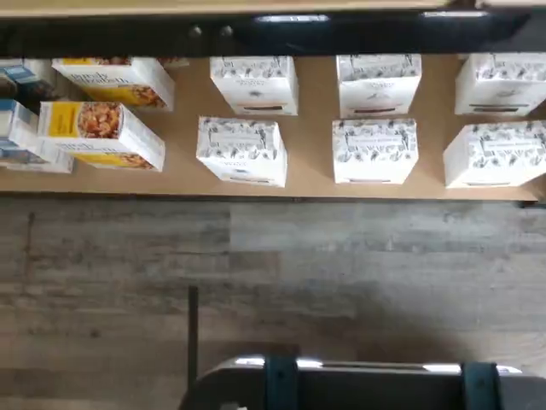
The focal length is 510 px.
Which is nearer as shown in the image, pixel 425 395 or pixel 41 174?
pixel 425 395

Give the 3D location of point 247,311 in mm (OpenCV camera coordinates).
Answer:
(-64, 190, 1006)

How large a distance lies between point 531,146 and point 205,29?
0.57 meters

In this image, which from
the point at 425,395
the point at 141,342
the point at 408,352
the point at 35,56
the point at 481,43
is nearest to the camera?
the point at 481,43

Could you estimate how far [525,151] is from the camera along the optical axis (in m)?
0.73

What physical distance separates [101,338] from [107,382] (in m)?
0.09

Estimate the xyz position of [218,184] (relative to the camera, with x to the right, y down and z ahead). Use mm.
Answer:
(-117, -58, 977)

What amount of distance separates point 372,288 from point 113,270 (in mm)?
521

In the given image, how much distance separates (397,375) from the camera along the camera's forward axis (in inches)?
24.92

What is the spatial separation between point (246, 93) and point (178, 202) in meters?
0.29

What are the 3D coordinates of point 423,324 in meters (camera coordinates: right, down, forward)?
(0.268, 0.205, 0.964)

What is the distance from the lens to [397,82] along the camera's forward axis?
0.80 metres

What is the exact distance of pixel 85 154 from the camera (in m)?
0.88

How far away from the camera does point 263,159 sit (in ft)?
2.56

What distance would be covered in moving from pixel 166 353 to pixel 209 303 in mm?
127

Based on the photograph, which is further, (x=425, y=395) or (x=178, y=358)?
(x=178, y=358)

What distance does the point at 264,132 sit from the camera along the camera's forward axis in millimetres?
783

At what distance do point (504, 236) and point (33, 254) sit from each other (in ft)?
3.08

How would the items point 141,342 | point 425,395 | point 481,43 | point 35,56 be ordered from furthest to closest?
point 141,342, point 425,395, point 35,56, point 481,43

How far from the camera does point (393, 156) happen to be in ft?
2.48

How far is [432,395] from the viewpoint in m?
0.62

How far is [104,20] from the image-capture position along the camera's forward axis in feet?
1.08

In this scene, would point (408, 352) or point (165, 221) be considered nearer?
point (408, 352)
